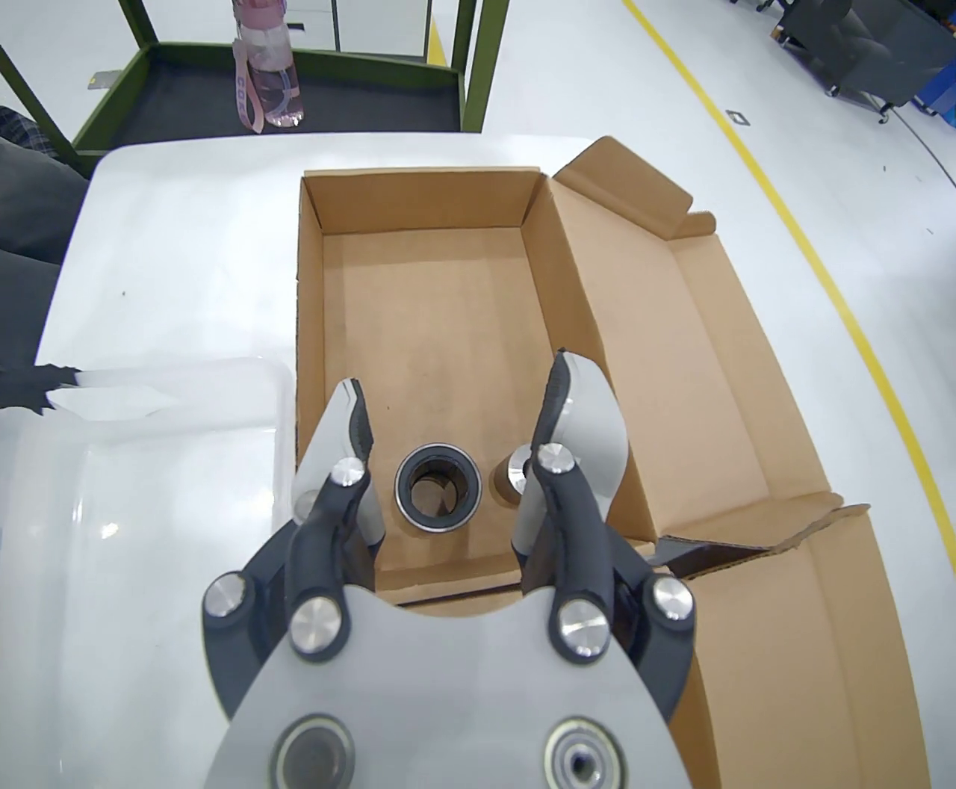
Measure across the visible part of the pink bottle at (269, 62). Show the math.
True size ≈ 10.1 cm
Opposite edges: (235, 68), (294, 59)
Apparent size = √((294 − 235)² + (68 − 59)²) = 60 px
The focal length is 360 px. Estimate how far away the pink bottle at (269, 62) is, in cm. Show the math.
Depth = focal length × true size ÷ apparent size = 360 × 10.1 ÷ 60 = 60.6 cm
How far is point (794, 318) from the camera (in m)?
1.226
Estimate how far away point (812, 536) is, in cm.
30.0
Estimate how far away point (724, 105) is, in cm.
173.8
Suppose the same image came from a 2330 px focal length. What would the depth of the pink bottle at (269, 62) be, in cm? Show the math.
Depth = focal length × true size ÷ apparent size = 2330 × 10.1 ÷ 60 = 392.2 cm
